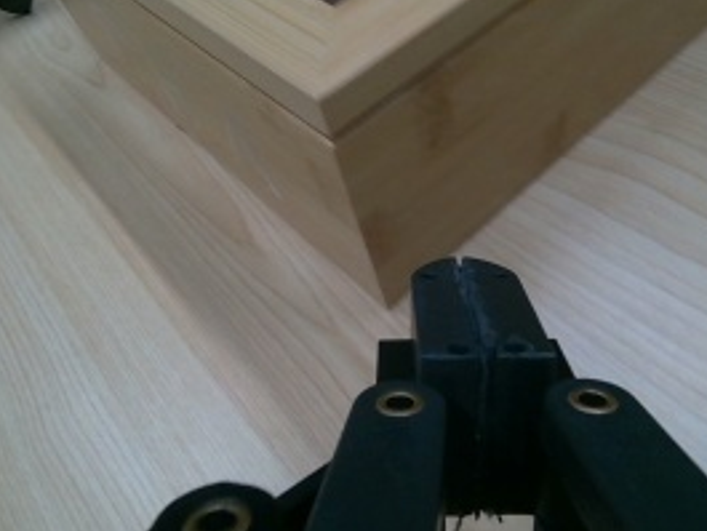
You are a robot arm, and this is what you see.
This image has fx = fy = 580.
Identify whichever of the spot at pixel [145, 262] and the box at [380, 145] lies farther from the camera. The spot at pixel [145, 262] is further.
